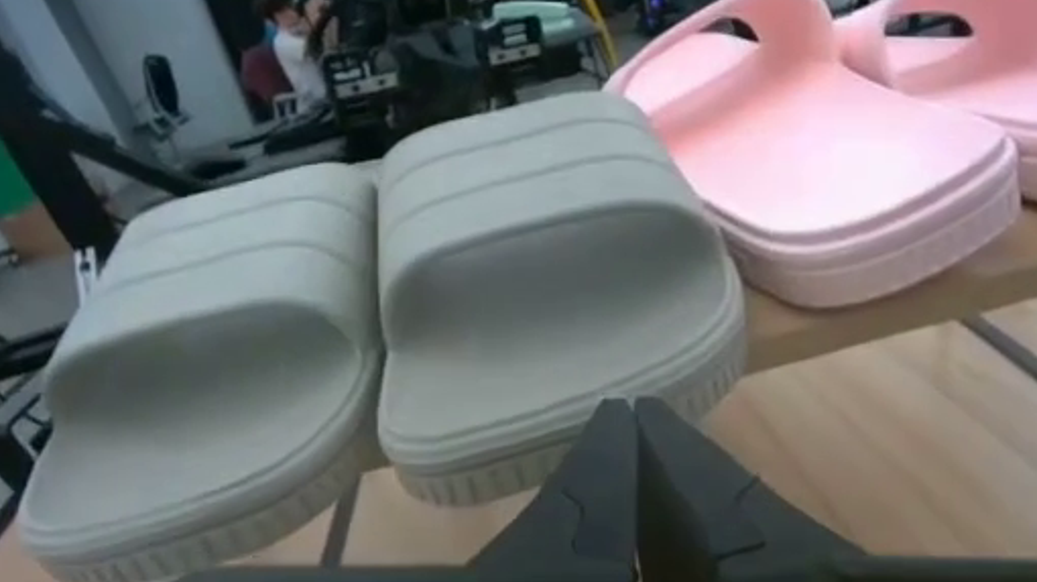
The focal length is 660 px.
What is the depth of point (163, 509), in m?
0.138
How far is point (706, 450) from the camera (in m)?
0.084
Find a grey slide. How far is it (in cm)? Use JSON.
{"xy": [562, 294], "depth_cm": 17.0}
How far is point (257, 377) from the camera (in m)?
0.176
